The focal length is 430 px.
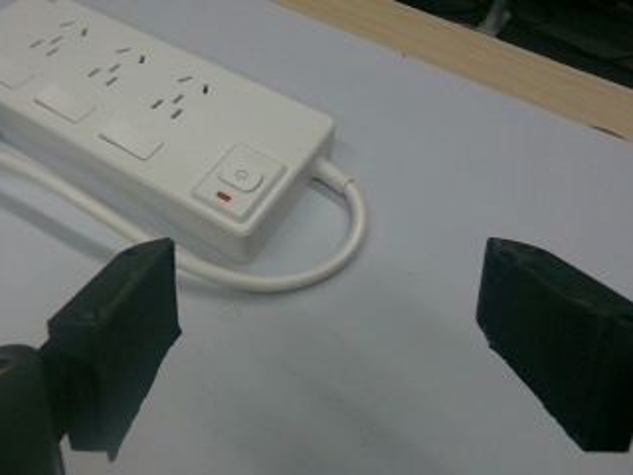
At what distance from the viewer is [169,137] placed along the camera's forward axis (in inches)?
8.02

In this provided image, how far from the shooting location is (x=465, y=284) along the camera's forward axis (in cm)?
20.6

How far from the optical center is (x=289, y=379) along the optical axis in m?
0.173

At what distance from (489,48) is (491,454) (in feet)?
1.011

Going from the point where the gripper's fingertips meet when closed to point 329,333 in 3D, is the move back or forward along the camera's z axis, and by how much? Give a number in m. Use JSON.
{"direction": "forward", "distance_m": 0.072}

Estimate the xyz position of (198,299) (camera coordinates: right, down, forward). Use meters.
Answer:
(-0.052, 0.027, 0.187)

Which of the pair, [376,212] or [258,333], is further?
[376,212]

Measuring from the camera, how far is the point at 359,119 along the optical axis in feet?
0.854

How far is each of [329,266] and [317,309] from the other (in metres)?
0.020

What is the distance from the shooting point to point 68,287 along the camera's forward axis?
18.2 cm

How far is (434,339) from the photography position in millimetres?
189

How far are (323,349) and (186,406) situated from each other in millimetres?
59

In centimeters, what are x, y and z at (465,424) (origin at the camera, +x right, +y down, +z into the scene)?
(5.8, 7.3, 17.1)

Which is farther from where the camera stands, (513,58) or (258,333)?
(513,58)

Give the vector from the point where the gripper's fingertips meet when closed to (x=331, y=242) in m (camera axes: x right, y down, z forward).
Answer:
(0.006, -0.004, 0.098)

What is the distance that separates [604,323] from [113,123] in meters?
0.208

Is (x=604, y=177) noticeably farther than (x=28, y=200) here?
Yes

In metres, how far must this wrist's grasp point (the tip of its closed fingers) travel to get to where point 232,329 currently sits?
0.084

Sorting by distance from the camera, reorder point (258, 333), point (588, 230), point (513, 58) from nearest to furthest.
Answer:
point (258, 333)
point (588, 230)
point (513, 58)

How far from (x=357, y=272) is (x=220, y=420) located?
3.44 inches

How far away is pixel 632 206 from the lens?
245 millimetres

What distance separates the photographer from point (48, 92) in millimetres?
210

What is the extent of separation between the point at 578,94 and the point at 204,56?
0.900 feet

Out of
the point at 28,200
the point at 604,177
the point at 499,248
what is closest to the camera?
the point at 499,248

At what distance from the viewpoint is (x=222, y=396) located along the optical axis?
0.544 feet

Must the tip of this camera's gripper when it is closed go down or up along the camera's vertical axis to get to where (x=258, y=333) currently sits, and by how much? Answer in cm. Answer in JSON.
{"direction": "down", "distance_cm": 3.4}

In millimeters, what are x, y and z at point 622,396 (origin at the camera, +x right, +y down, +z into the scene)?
(47, 25, 69)
